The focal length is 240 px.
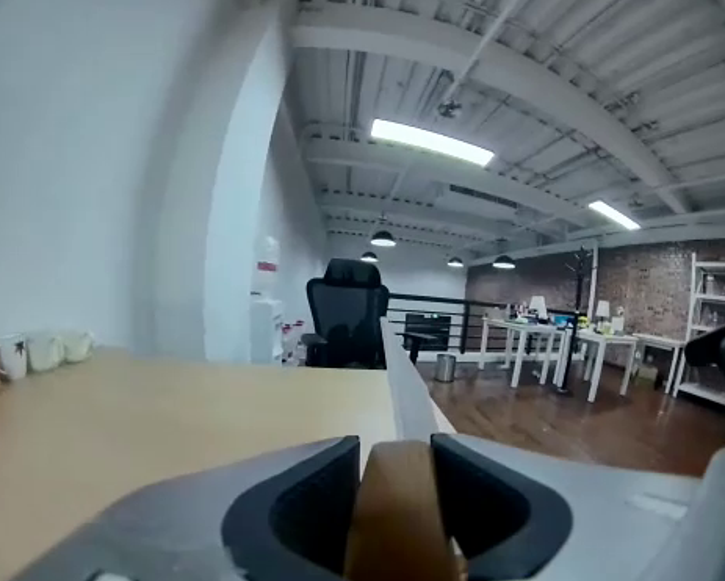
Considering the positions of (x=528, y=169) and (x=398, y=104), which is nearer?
(x=398, y=104)

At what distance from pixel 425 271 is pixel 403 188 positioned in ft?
5.78

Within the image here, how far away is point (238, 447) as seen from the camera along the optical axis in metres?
0.25

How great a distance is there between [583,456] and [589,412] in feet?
2.98

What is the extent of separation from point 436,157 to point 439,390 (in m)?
2.97

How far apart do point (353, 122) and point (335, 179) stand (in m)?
1.61

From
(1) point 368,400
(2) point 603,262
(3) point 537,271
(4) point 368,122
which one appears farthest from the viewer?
(3) point 537,271

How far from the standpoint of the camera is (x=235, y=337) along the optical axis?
1.15m

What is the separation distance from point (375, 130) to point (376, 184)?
7.715 ft

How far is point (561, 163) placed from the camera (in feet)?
7.67

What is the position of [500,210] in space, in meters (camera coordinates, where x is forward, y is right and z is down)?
(3.681, 2.373, -1.456)

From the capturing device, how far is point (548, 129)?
1.88 m

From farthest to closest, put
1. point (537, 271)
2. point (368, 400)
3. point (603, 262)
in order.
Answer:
point (537, 271), point (603, 262), point (368, 400)

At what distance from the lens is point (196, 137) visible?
847mm

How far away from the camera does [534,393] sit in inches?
83.05

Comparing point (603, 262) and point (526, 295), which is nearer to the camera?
point (603, 262)

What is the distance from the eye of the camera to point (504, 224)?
4767 mm

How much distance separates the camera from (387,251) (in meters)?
4.95

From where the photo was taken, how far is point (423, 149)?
2860 mm

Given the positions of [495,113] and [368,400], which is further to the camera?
[495,113]

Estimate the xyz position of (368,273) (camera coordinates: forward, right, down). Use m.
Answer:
(1.418, 0.037, -0.104)

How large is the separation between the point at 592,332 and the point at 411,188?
363.2 cm

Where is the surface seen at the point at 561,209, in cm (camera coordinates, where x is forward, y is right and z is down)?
(314.5, 329.6, -147.5)
